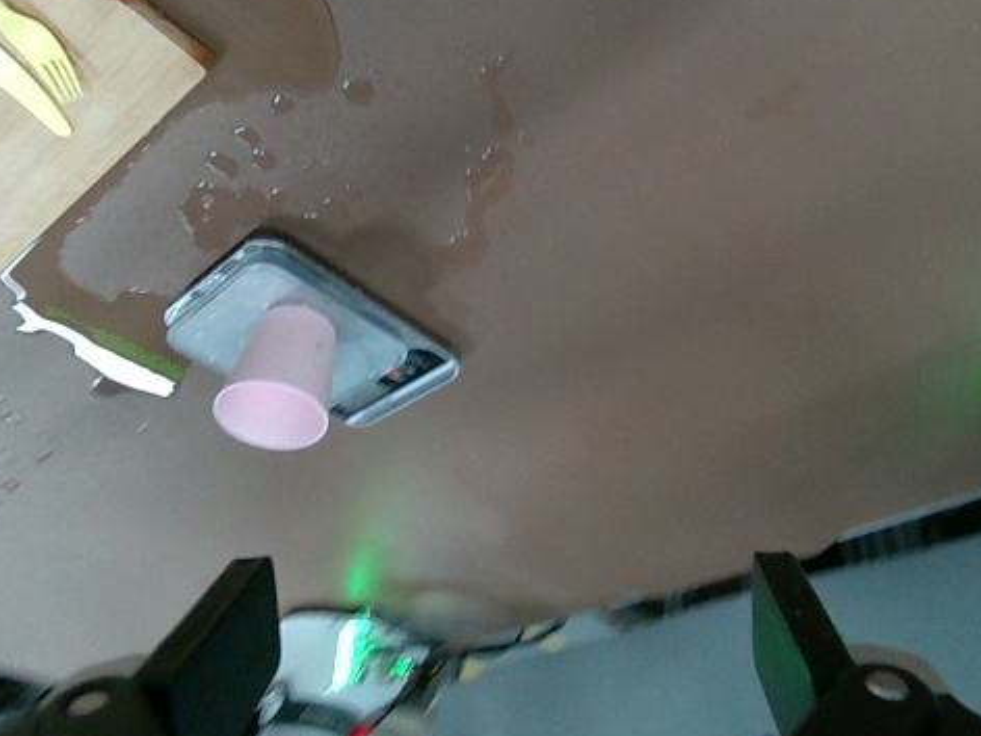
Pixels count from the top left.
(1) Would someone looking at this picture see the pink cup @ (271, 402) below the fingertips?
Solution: no
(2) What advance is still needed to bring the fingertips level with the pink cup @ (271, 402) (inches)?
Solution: 14.7 inches
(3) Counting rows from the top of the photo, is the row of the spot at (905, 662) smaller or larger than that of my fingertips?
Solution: larger
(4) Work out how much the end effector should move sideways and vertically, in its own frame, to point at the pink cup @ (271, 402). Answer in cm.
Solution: 18.7 centimeters to the left; 7.1 centimeters down
